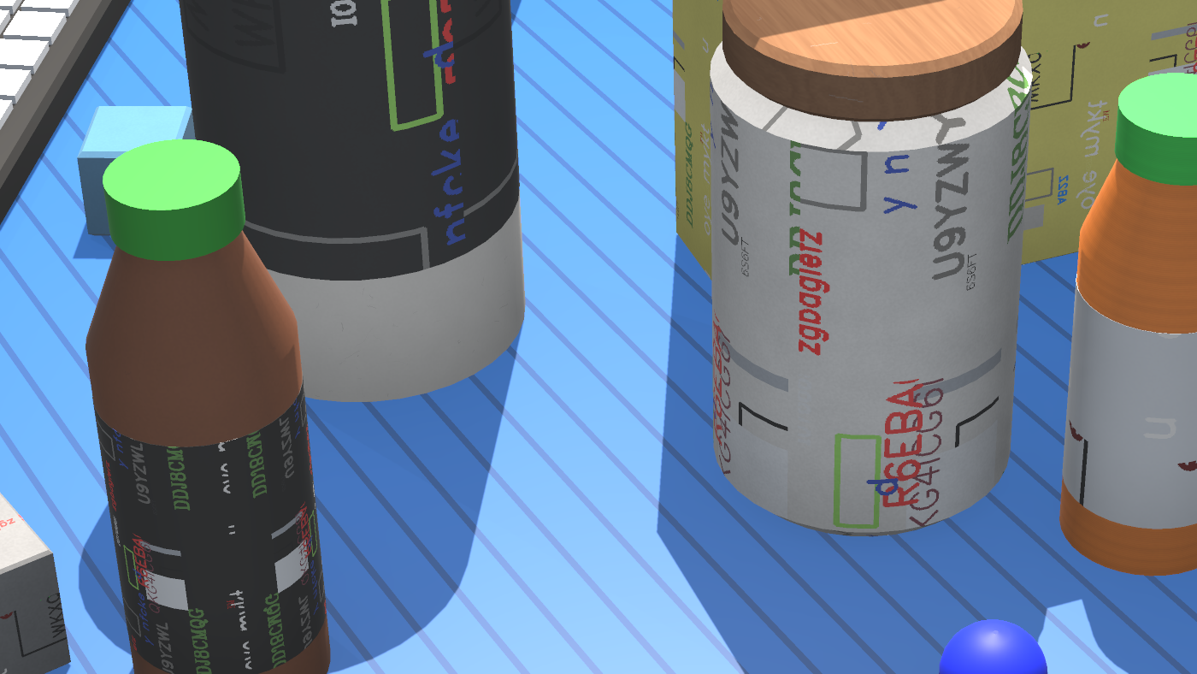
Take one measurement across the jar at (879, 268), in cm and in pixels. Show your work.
Actual span ~ 7.6 cm
Edge pixels: (711, 268), (1020, 268)
Apparent span = 1020 - 711 = 309 px
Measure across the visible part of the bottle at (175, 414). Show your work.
Actual span ~ 4.7 cm
Edge pixels: (96, 423), (304, 400)
Apparent span = sqrt((304 - 96)**2 + (423 - 400)**2) = 209 px
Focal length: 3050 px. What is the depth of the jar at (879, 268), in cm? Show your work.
Depth = focal length * actual span / apparent span = 3050 * 7.6 / 309 = 75.0 cm
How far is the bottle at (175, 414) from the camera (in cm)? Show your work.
Depth = focal length * actual span / apparent span = 3050 * 4.7 / 209 = 68.6 cm
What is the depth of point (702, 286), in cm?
87.9
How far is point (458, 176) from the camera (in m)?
0.809
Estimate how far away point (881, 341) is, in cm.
74.0
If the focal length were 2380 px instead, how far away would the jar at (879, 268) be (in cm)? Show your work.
Depth = focal length * actual span / apparent span = 2380 * 7.6 / 309 = 58.5 cm
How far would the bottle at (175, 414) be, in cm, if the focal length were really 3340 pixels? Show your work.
Depth = focal length * actual span / apparent span = 3340 * 4.7 / 209 = 75.1 cm
